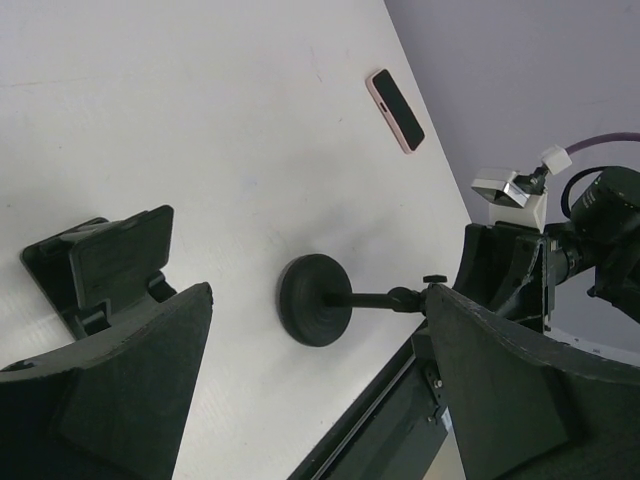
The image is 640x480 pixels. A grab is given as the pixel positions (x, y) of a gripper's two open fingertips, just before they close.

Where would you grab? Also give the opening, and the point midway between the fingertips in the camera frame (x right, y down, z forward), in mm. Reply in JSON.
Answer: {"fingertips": [[388, 279], [395, 324]], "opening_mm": 46, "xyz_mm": [72, 57, 403]}

